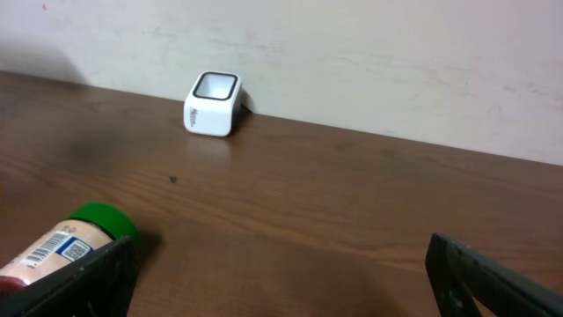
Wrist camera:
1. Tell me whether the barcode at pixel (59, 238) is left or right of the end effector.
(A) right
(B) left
(B) left
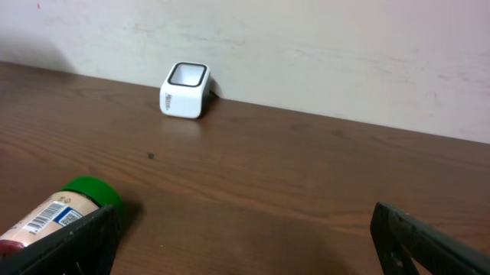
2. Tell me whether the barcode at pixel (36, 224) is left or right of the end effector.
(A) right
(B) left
(B) left
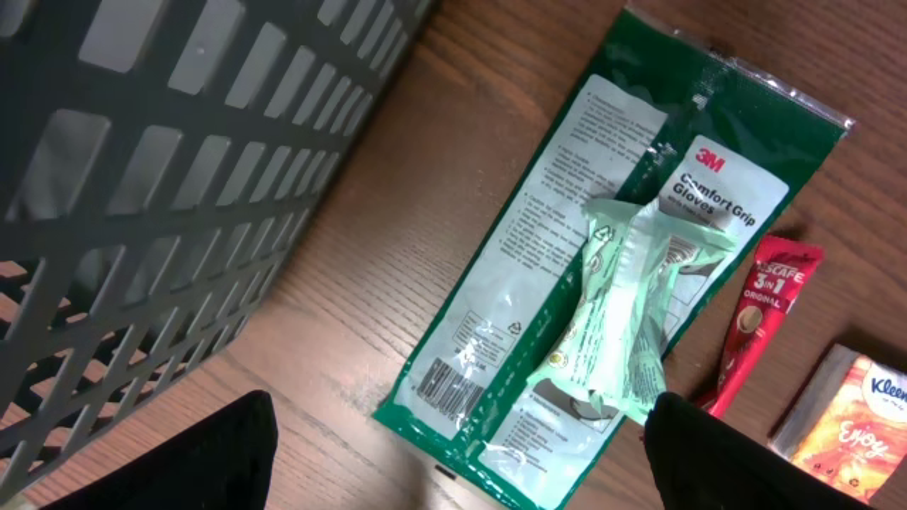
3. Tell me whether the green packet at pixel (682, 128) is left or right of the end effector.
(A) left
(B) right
(B) right
